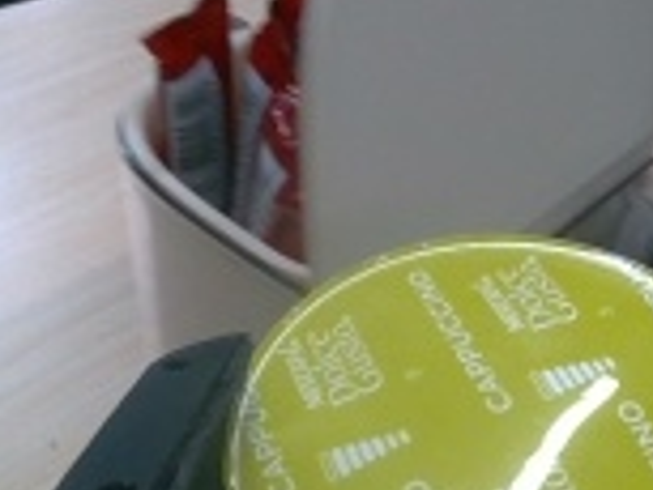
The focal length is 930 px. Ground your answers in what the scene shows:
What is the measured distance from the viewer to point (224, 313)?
0.177 meters

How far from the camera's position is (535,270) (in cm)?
9.3

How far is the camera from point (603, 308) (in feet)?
0.290

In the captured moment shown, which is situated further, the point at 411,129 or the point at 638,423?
the point at 411,129

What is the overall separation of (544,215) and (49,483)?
0.176m

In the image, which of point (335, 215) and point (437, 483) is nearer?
point (437, 483)

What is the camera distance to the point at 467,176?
0.165 meters

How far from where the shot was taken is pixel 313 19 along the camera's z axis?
12.6 centimetres

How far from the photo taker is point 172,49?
6.79 inches

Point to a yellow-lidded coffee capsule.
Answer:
(505, 475)

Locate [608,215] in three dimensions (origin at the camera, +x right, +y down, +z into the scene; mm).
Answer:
(69, -7, 222)

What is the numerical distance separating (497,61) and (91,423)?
19.9cm

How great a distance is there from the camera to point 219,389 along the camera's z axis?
0.284 feet

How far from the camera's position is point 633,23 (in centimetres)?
19.6

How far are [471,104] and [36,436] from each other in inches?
7.90

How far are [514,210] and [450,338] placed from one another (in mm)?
99

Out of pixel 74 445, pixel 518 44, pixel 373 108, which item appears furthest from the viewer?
pixel 74 445

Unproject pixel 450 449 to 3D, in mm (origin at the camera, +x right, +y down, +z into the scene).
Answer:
(11, 18, 81)
